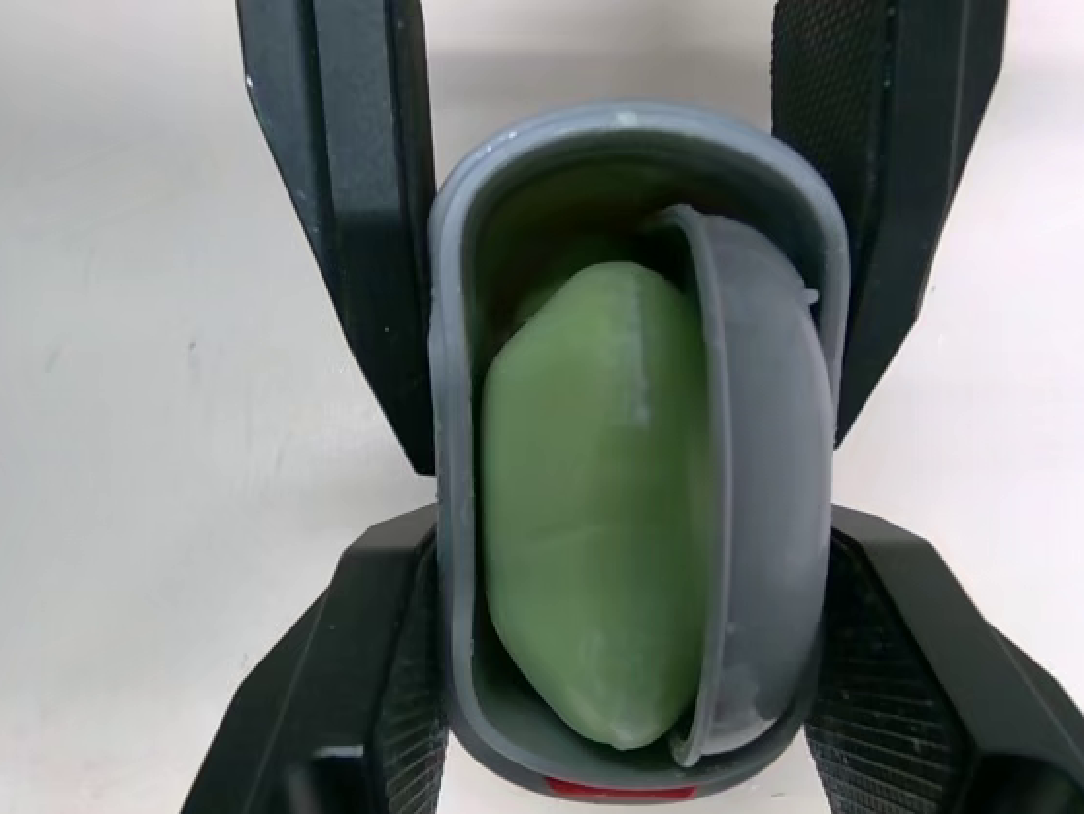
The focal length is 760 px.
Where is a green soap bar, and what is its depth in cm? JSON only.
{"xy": [597, 445], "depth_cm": 6.4}
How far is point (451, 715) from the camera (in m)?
0.07
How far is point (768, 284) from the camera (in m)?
0.07
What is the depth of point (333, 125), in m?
0.07
